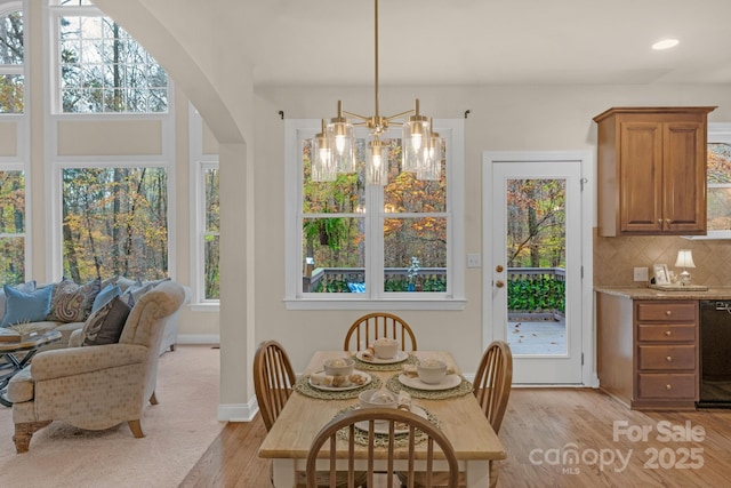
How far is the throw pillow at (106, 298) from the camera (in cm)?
476.2
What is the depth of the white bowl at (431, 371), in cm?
206.2
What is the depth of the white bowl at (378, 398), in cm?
164.8
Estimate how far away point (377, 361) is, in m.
2.461
